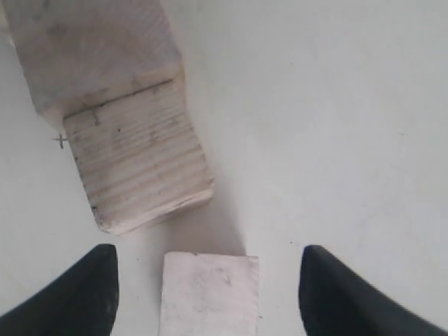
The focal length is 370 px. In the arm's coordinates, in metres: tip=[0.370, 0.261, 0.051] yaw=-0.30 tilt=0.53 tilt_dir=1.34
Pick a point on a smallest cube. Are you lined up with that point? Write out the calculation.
Smallest cube: at (209, 312)
Spot straight below the gripper: (208, 260)
Gap right in the image: about 0.001 m
Gap up in the image: about -0.020 m
Image right, in the arm's axes = (cos(yaw), sin(yaw)) = (cos(-0.30), sin(-0.30)) = (0.955, -0.296)
Image up, in the arm's axes = (-sin(yaw), cos(yaw)) = (0.296, 0.955)
Move = gap right * image right + gap up * image up = 0.001 * (0.955, -0.296) + (-0.020) * (0.296, 0.955) = (-0.005, -0.019) m
Target = tip + move = (0.370, 0.261) + (-0.005, -0.019) = (0.365, 0.242) m
Length of the move = sqrt((-0.005)^2 + (-0.019)^2) = 0.01965 m
Lined up (within 0.02 m)? 0.01965 < 0.02, so yes
